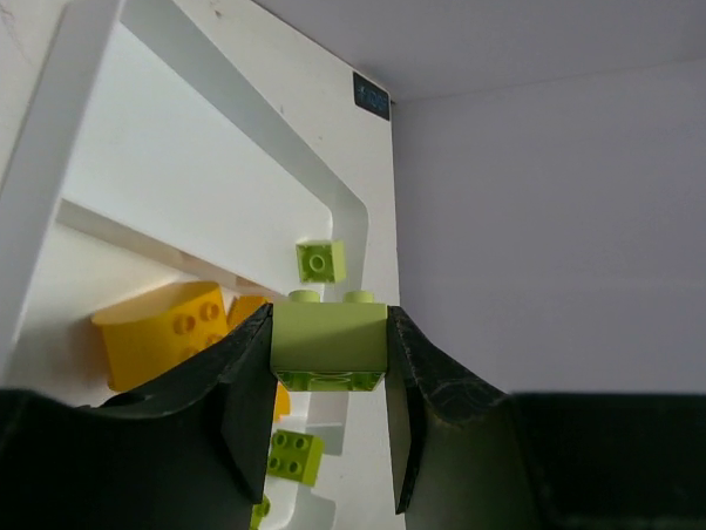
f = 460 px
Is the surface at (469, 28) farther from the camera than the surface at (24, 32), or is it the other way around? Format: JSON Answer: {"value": "surface at (469, 28)"}
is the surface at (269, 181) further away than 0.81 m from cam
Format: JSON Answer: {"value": false}
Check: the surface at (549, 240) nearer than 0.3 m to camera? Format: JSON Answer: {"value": false}
